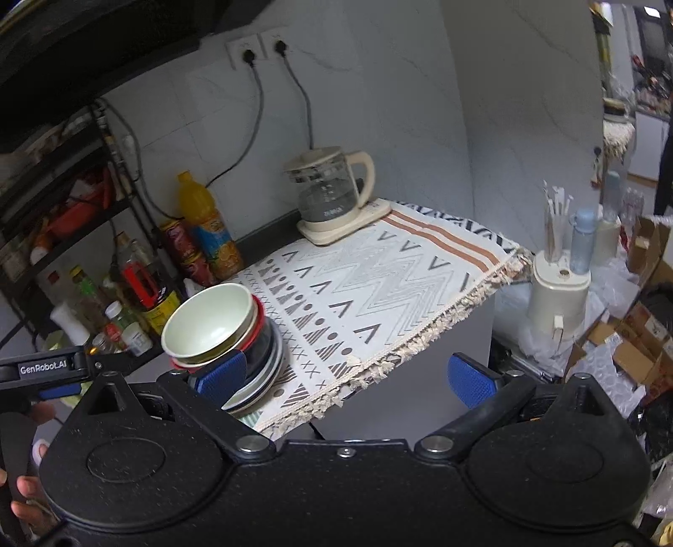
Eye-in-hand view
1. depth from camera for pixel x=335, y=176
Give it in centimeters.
68.2 centimeters
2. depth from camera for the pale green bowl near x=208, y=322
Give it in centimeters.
46.8 centimeters
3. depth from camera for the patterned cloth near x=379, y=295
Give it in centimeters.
55.2 centimeters
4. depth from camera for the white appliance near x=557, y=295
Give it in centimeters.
77.3 centimeters
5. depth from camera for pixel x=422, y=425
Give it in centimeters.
67.1 centimeters
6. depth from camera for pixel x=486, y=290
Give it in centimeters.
52.6 centimeters
